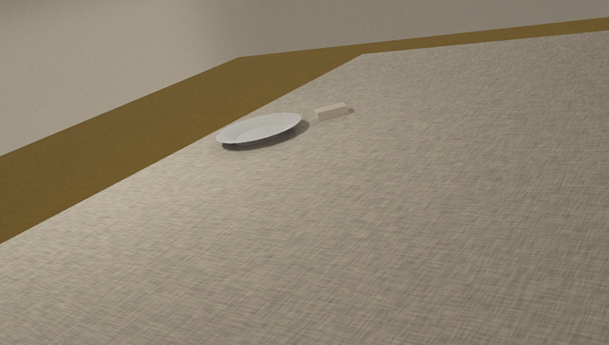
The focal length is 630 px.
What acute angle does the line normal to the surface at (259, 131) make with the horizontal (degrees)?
~89°

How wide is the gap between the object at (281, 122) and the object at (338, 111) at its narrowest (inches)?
~1.2 inches

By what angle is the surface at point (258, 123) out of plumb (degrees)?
~68°

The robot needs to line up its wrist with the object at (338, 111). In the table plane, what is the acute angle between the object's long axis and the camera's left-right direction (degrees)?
~8°

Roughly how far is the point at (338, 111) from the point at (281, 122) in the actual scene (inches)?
~4.4 inches

